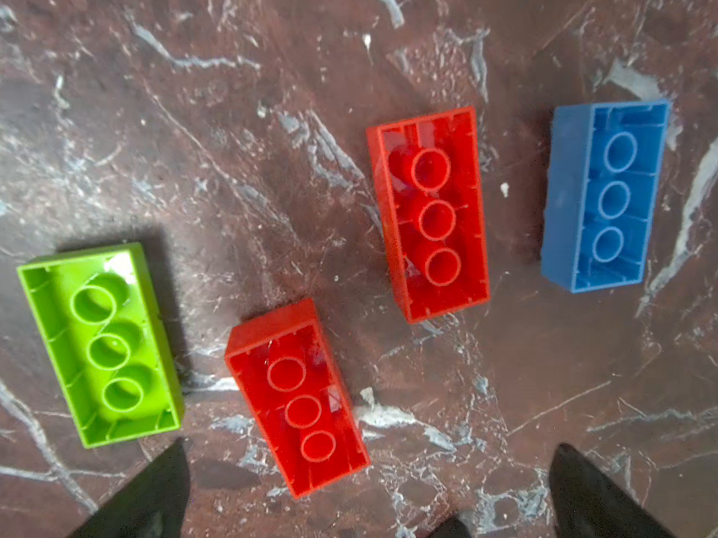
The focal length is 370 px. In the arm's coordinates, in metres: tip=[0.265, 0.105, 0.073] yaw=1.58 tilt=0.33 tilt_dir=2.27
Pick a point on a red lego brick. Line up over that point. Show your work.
Red lego brick: pixel (278, 356)
Going straight down, the gripper lands at: (337, 359)
Error right in the picture ≈ -0.022 m
Error up in the picture ≈ 0.007 m
Picture right, in the arm's axes = (cos(yaw), sin(yaw)) = (cos(1.58), sin(1.58)) = (-0.009, 1.000)
Picture up, in the arm's axes = (-sin(yaw), cos(yaw)) = (-1.000, -0.009)
Move = error right * picture right + error up * picture up = -0.022 * (-0.009, 1.000) + 0.007 * (-1.000, -0.009) = (-0.007, -0.022) m
Target = tip + move = (0.265, 0.105) + (-0.007, -0.022) = (0.258, 0.083) m
Length of the move = sqrt((-0.007)^2 + (-0.022)^2) = 0.023 m
Lined up already (within 0.02 m)? 0.023 >= 0.02, so no
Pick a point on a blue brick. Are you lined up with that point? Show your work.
Blue brick: pixel (606, 140)
Going straight down, the gripper lands at: (337, 359)
Error right in the picture ≈ 0.096 m
Error up in the picture ≈ 0.076 m
Picture right, in the arm's axes = (cos(yaw), sin(yaw)) = (cos(1.58), sin(1.58)) = (-0.009, 1.000)
Picture up, in the arm's axes = (-sin(yaw), cos(yaw)) = (-1.000, -0.009)
Move = error right * picture right + error up * picture up = 0.096 * (-0.009, 1.000) + 0.076 * (-1.000, -0.009) = (-0.077, 0.095) m
Target = tip + move = (0.265, 0.105) + (-0.077, 0.095) = (0.188, 0.200) m
Length of the move = sqrt((-0.077)^2 + 0.095^2) = 0.122 m
Lined up (within 0.02 m)? 0.122 >= 0.02, so no
